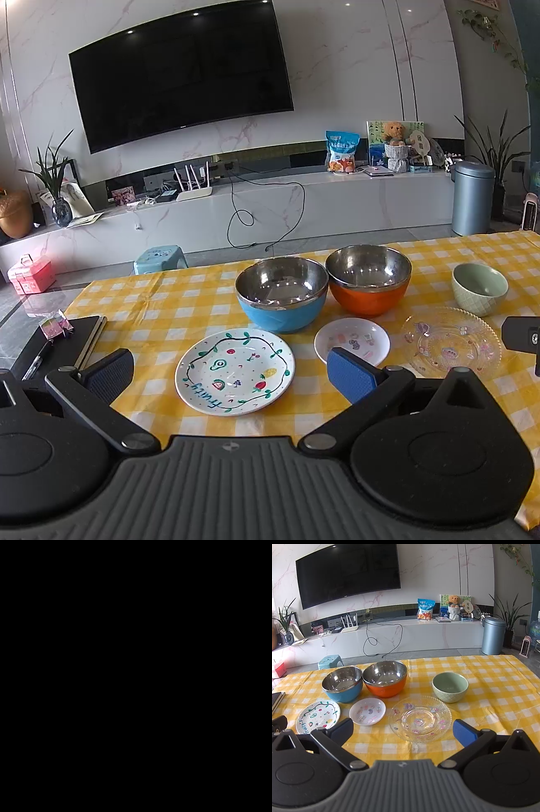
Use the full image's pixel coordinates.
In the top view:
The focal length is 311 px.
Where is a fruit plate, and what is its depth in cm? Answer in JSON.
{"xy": [235, 371], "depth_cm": 38.0}
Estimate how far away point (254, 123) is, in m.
1.630
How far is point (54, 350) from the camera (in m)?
0.447
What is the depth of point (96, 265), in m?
1.851
